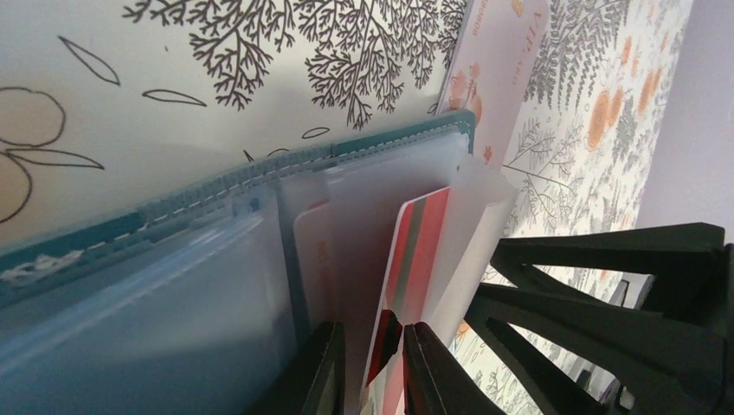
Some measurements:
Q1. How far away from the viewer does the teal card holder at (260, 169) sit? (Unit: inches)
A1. The camera is 3.0 in from the teal card holder at (260, 169).

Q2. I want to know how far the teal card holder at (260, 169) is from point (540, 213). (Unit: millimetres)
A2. About 183 mm apart.

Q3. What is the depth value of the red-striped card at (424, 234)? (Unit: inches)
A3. It's roughly 4.3 in from the lens.

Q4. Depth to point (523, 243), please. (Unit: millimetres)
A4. The camera is 163 mm from point (523, 243).

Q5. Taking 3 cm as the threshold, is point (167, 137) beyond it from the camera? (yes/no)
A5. Yes

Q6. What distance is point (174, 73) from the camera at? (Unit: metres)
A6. Estimated at 0.061 m.

